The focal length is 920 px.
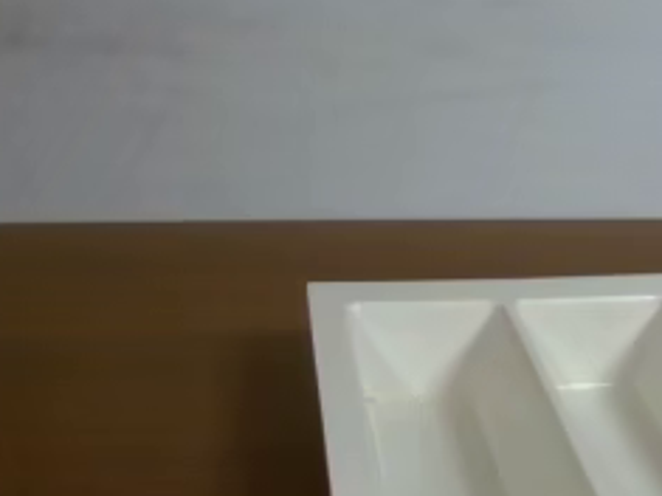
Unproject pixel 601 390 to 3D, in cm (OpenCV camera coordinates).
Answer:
(13.2, 7.0, 43.8)

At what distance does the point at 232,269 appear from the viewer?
0.565 meters

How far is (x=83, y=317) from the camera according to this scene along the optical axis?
1.665 feet

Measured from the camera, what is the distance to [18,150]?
1.972ft

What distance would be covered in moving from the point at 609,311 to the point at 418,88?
0.227m

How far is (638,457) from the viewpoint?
397 millimetres

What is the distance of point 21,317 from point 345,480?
268mm

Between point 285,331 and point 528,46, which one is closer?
point 285,331

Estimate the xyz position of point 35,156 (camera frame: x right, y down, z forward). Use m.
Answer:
(-0.189, -0.057, 0.604)

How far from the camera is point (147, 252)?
584 mm

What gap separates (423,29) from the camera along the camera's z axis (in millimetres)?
582

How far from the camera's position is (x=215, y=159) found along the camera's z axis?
24.02 inches

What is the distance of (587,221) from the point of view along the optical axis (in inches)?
25.00

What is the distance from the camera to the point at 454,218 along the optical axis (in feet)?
2.084

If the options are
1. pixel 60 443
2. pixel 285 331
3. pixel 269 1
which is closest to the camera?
pixel 60 443

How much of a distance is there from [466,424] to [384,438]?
0.132ft

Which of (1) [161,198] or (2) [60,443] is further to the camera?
(1) [161,198]

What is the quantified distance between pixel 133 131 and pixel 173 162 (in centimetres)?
3.1

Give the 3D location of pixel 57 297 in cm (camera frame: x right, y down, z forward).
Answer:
(-15.5, 2.9, 52.8)

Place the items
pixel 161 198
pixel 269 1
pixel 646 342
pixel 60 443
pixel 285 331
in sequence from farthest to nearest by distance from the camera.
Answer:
1. pixel 161 198
2. pixel 269 1
3. pixel 285 331
4. pixel 646 342
5. pixel 60 443

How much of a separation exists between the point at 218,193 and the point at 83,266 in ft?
0.347

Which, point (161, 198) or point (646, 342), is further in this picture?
point (161, 198)

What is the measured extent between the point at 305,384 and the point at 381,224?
0.662ft
